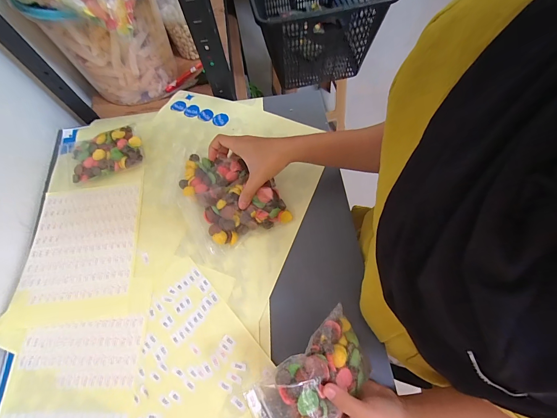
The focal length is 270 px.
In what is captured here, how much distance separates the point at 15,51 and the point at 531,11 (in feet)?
2.021

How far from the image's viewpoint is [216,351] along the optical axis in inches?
13.83

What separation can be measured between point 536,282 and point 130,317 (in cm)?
42.7

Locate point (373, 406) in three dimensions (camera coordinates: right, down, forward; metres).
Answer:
(0.094, 0.195, 0.267)

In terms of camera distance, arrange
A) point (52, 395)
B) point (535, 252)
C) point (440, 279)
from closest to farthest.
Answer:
point (535, 252)
point (440, 279)
point (52, 395)

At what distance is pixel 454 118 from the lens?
0.188 m

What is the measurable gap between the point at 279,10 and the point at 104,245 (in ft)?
4.589

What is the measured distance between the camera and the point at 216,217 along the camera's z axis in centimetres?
38.3

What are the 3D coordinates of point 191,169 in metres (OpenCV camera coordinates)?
(-0.130, -0.059, 0.409)

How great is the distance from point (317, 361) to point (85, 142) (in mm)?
492

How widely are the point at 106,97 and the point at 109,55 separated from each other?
114 millimetres

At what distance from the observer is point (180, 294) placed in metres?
0.382

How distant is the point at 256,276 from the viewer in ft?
1.252

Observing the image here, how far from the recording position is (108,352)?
14.20 inches

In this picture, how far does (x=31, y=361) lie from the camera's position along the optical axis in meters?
0.362

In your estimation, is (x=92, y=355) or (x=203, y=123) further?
(x=203, y=123)

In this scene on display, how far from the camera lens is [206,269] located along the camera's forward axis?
0.392 metres

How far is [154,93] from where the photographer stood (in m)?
0.575

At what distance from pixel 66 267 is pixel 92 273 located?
4.2 cm

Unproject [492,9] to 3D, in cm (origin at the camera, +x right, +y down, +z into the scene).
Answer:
(13.7, -12.7, 16.9)

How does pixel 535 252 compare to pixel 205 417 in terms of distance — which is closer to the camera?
pixel 535 252

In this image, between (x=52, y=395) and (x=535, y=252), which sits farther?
(x=52, y=395)

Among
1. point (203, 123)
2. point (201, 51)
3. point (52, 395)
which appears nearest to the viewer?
point (52, 395)
